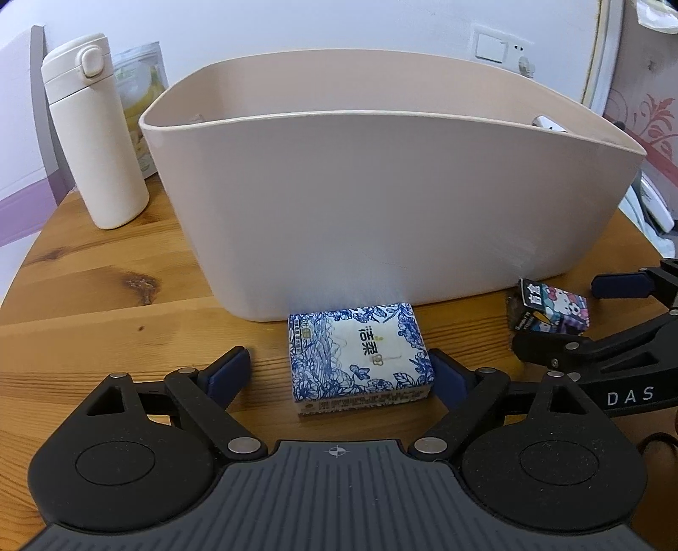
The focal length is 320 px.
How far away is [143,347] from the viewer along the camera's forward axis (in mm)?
161

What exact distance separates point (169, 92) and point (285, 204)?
4.21 inches

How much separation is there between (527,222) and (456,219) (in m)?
0.045

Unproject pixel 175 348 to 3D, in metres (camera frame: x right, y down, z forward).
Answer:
(-0.093, 0.041, 0.163)

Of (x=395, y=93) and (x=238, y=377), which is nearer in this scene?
(x=238, y=377)

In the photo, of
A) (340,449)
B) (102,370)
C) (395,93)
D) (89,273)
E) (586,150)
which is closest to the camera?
(340,449)

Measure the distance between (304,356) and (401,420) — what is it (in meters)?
0.056

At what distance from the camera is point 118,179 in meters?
0.217

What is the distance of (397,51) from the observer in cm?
22.9

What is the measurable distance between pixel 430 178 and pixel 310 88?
19.9 cm

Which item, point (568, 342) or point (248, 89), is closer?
point (568, 342)

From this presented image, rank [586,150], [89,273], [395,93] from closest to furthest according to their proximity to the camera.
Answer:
[586,150], [89,273], [395,93]

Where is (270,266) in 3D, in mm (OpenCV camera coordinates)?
(-28, -5, 131)

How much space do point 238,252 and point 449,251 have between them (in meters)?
0.093

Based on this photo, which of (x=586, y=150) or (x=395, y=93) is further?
(x=395, y=93)

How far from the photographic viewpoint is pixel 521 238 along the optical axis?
5.58 inches

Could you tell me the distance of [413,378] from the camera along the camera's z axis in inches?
5.00

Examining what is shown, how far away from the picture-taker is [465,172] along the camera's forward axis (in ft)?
0.335

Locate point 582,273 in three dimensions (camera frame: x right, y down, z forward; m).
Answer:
(0.206, -0.004, 0.208)

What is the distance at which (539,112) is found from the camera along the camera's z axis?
0.222m

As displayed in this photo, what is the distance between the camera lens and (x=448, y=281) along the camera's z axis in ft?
0.528

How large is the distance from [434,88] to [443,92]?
11 millimetres

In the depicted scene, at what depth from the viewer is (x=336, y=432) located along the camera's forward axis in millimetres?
134
